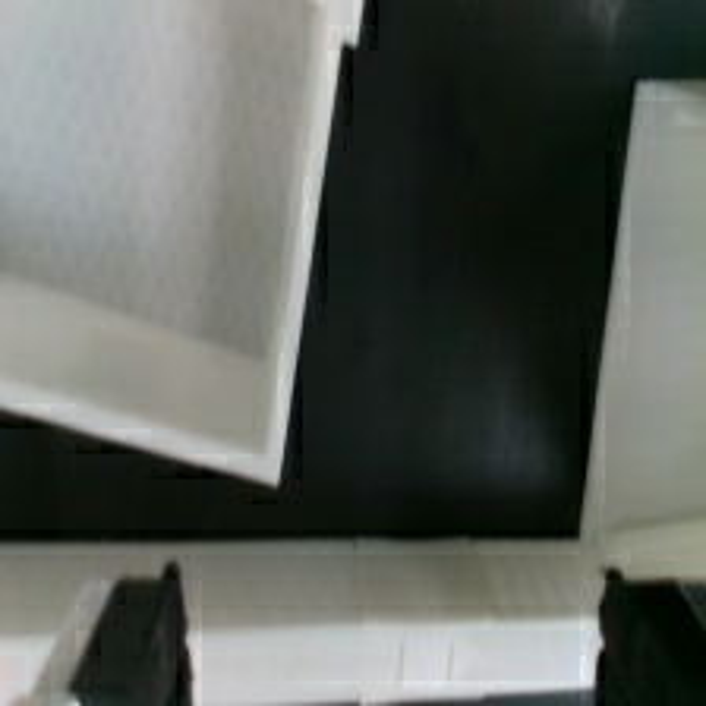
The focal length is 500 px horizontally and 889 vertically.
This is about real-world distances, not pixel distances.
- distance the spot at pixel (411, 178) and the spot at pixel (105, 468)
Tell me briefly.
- Around 131 millimetres, point to point.
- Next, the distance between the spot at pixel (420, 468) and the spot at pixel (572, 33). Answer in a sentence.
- I get 109 millimetres.
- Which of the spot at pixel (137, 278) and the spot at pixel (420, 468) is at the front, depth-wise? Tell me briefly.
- The spot at pixel (137, 278), I think.
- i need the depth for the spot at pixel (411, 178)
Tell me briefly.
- Close to 182 millimetres.
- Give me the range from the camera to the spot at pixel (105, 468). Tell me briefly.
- Around 190 millimetres.
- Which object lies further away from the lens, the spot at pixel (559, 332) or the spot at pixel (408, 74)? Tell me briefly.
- The spot at pixel (559, 332).
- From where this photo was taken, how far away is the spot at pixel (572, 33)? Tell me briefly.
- Maybe 179 millimetres.
